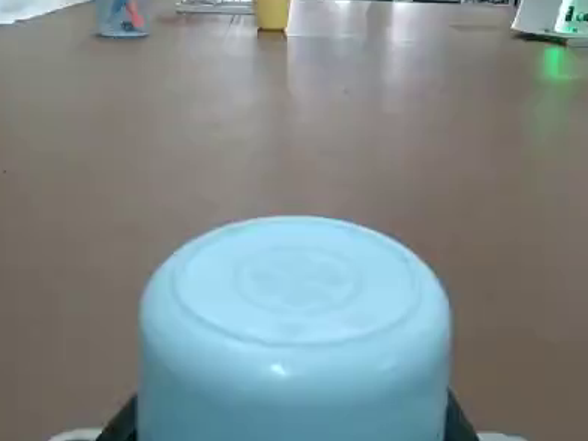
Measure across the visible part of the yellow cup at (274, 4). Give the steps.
True size ≈ 6.4 cm
Edge pixels: (253, 3), (288, 6)
Apparent size = √((288 − 253)² + (6 − 3)²) = 35 px
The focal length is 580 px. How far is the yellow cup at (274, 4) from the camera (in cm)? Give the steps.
Depth = focal length × true size ÷ apparent size = 580 × 6.4 ÷ 35 = 106.1 cm
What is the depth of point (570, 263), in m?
0.293
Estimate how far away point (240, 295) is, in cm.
10.0
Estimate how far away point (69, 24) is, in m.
1.016
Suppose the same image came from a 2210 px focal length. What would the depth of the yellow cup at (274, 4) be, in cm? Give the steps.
Depth = focal length × true size ÷ apparent size = 2210 × 6.4 ÷ 35 = 404.1 cm
